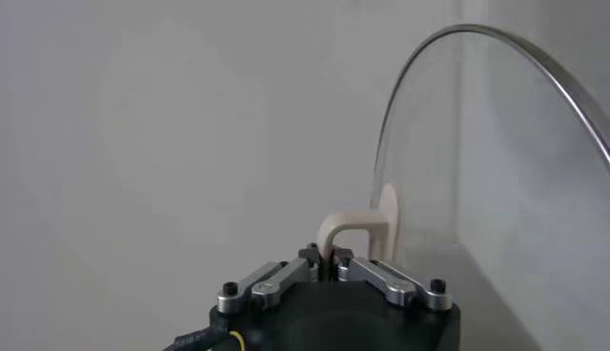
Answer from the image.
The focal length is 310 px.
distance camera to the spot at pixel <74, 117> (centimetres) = 62
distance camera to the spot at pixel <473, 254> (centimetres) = 55
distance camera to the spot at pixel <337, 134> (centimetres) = 60
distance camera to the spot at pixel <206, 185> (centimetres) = 65
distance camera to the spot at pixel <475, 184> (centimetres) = 52
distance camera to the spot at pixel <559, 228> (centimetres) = 32
